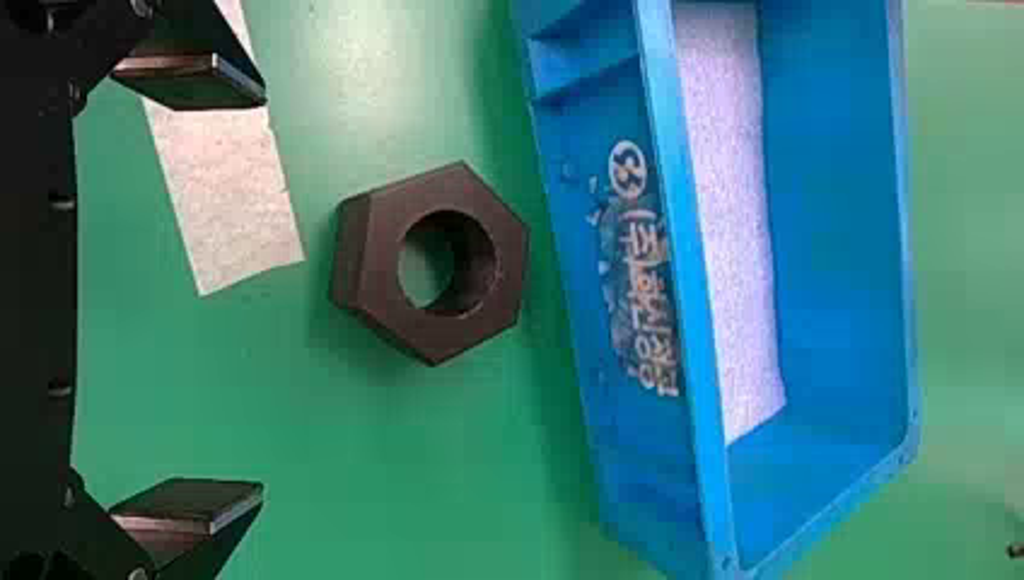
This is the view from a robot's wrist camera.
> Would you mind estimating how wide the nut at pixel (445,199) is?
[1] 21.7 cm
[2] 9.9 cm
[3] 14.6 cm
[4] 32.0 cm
2
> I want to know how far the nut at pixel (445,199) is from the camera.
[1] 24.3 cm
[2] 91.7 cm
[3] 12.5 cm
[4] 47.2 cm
1
